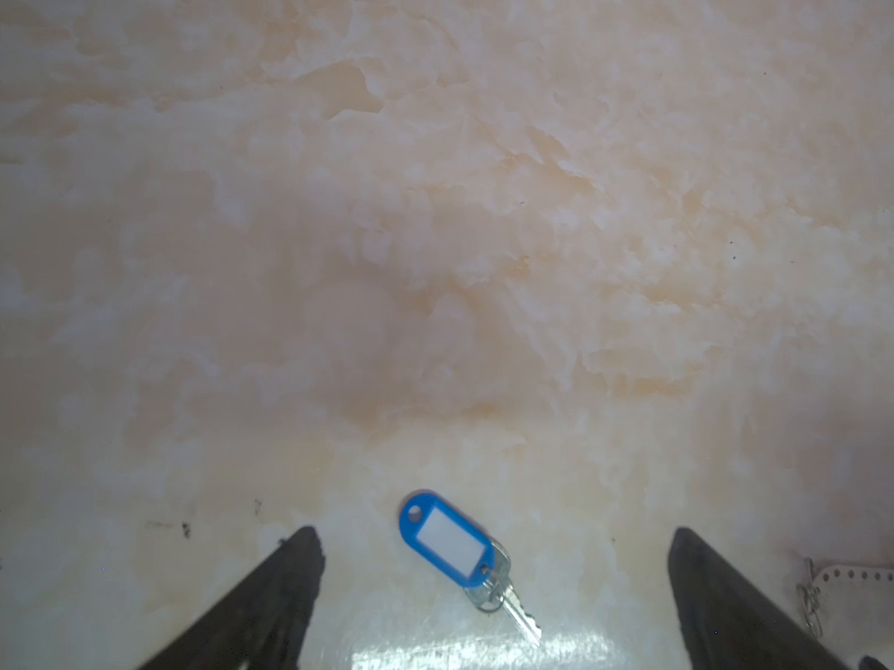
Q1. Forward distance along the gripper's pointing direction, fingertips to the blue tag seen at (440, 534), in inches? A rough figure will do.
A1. 2 inches.

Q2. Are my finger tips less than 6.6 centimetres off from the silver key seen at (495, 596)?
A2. No.

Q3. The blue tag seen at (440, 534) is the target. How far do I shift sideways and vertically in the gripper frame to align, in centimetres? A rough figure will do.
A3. 2 centimetres to the left, then 6 centimetres down.

